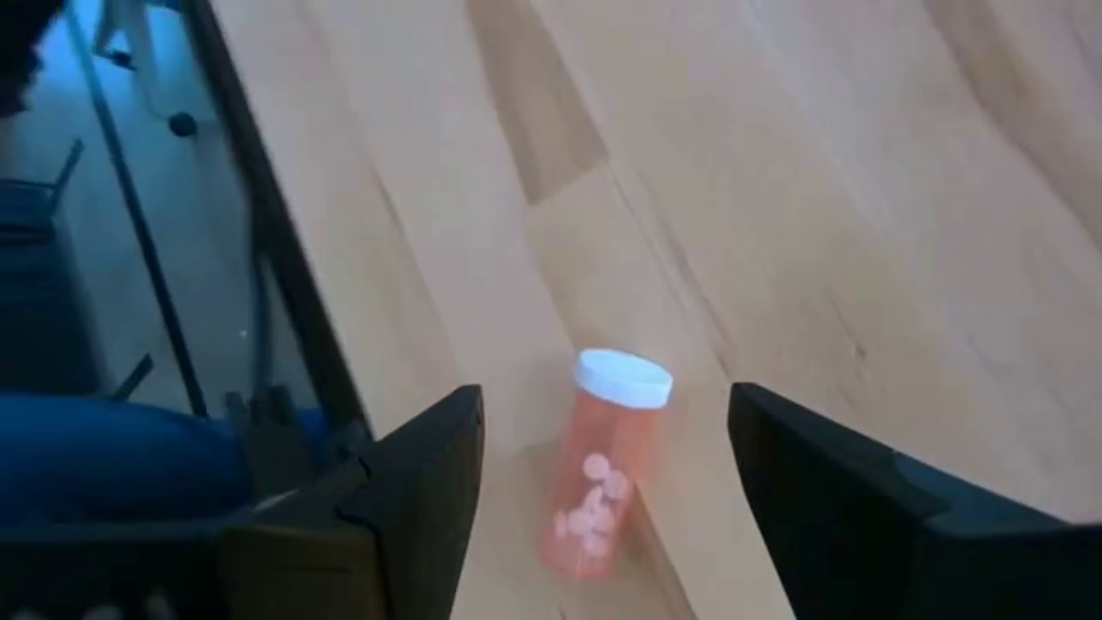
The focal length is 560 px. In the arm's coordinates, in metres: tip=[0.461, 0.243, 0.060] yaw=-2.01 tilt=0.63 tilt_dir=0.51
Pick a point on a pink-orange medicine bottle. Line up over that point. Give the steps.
Pink-orange medicine bottle: at (625, 386)
Spot straight below the gripper: (699, 375)
Gap right in the picture ≈ -0.012 m
Gap up in the picture ≈ -0.001 m
Picture right, in the arm's axes = (cos(yaw), sin(yaw)) = (cos(-2.01), sin(-2.01)) = (-0.425, -0.905)
Picture up, in the arm's axes = (-sin(yaw), cos(yaw)) = (0.905, -0.425)
Move = gap right · picture right + gap up · picture up = -0.012 · (-0.425, -0.905) + (-0.001) · (0.905, -0.425) = (0.004, 0.011) m
Target = tip + move = (0.461, 0.243) + (0.004, 0.011) = (0.465, 0.254) m
Distance to move = √(0.004² + 0.011²) = 0.012 m
Already lined up (within 0.02 m)? 0.012 < 0.02, so yes
